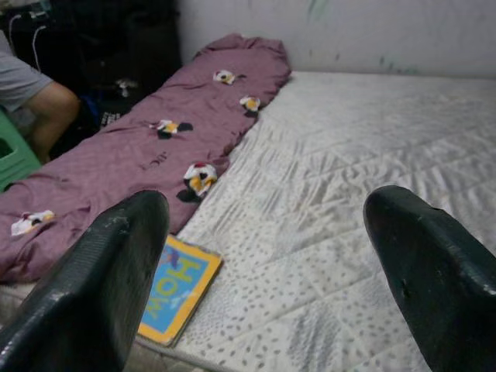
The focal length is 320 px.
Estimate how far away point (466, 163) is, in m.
0.750
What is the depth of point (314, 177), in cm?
74.4
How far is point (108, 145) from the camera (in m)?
0.926
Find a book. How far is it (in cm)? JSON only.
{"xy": [183, 294], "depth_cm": 48.8}
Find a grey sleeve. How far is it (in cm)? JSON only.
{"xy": [29, 94], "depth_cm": 114.5}
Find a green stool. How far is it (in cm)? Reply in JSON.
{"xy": [12, 156], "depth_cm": 118.8}
